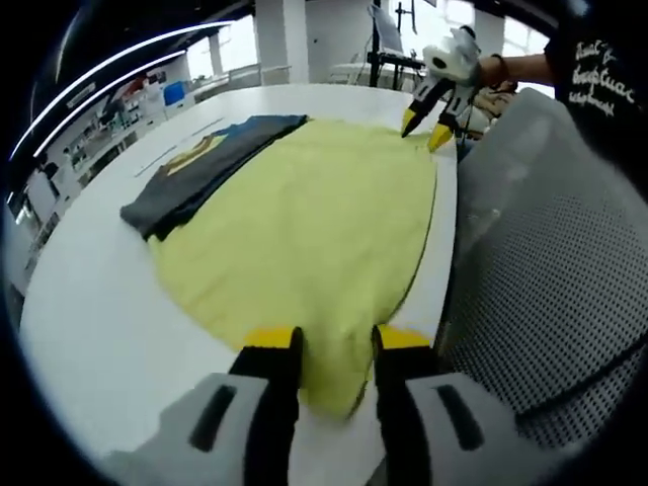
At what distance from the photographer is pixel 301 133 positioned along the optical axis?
0.322 m

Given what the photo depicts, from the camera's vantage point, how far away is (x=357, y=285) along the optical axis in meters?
0.147

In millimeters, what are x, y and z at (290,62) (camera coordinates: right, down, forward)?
(-857, -3453, 3074)

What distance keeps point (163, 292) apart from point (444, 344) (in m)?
0.230

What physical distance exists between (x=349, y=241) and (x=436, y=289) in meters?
0.078

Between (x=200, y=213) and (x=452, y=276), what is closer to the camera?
(x=452, y=276)

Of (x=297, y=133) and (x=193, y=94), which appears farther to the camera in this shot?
(x=193, y=94)

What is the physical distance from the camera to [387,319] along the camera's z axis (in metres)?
0.130

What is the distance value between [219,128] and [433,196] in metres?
0.482

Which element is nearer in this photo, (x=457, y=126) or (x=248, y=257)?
(x=248, y=257)

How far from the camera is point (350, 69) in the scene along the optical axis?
1.722m

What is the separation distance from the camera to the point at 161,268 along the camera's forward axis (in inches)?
6.13

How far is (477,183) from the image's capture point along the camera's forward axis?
197mm

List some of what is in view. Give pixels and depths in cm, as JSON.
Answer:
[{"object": "dark folded garment", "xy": [203, 167], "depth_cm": 26.3}]

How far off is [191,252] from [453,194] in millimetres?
277

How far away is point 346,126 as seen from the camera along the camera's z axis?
0.337 metres

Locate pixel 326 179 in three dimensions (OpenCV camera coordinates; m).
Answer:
(-0.008, -0.064, 0.228)

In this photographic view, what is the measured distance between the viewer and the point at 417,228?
0.179 meters
